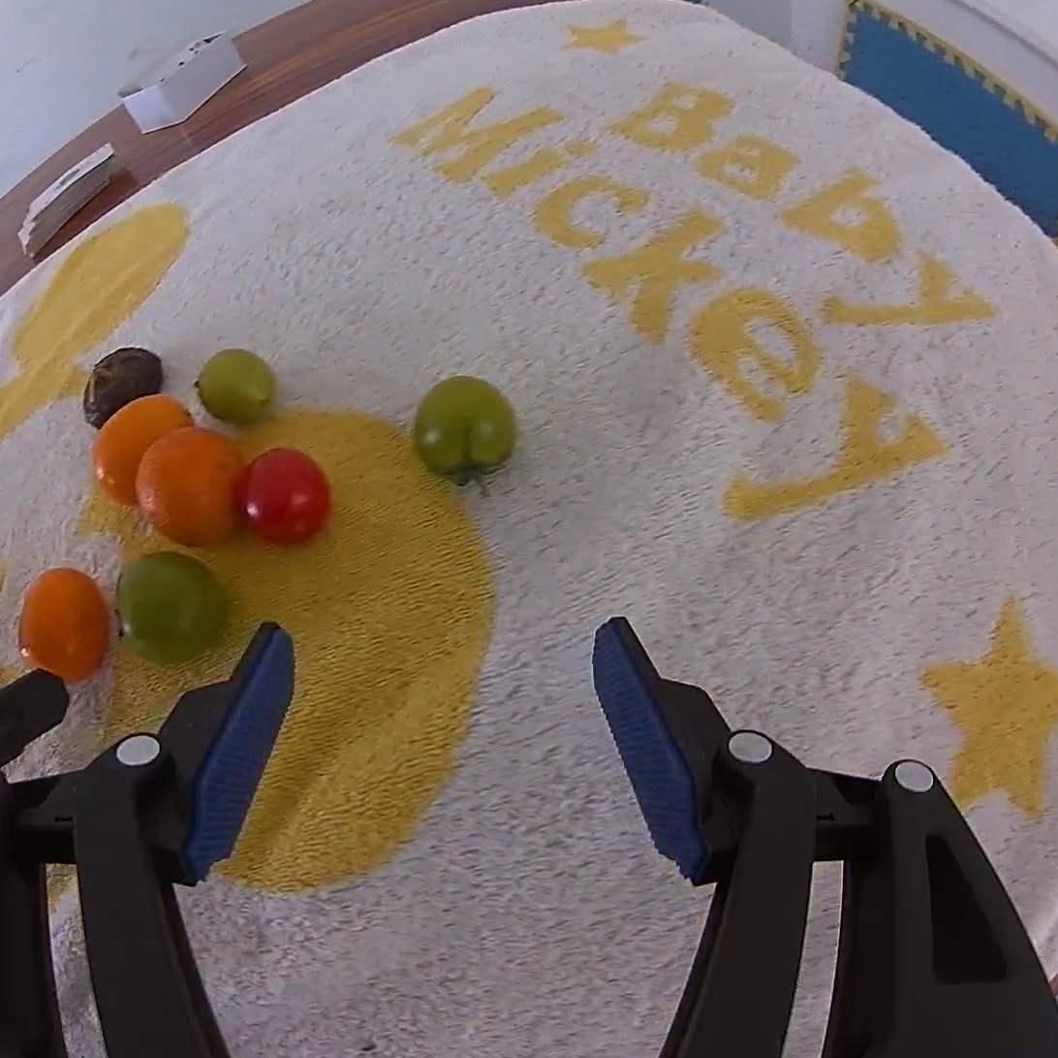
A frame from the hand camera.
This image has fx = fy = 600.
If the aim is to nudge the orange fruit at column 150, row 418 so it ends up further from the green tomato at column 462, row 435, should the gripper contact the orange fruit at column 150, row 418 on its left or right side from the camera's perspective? right
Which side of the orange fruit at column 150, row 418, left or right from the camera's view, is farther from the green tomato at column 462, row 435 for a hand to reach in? left
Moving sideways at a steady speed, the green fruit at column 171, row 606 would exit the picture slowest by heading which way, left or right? right
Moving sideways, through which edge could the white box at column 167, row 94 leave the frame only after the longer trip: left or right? right
